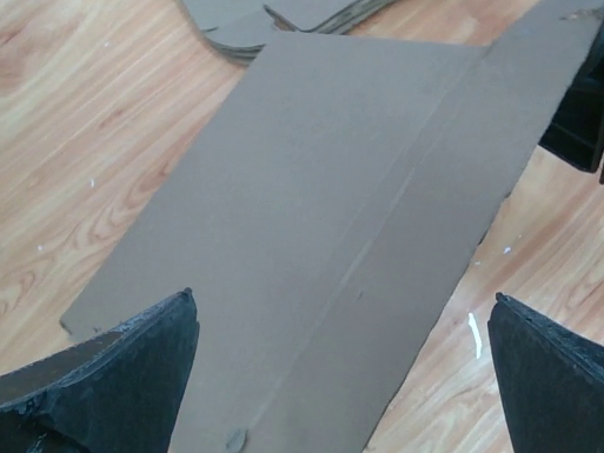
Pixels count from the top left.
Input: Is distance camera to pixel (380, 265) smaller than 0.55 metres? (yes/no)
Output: Yes.
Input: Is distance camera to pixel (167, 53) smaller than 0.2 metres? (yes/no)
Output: No.
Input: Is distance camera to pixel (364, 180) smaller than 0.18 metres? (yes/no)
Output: No.
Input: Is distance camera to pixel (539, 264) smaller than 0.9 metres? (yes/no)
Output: Yes.
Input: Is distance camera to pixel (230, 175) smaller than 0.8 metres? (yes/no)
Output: Yes.
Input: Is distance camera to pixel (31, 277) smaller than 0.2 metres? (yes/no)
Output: No.
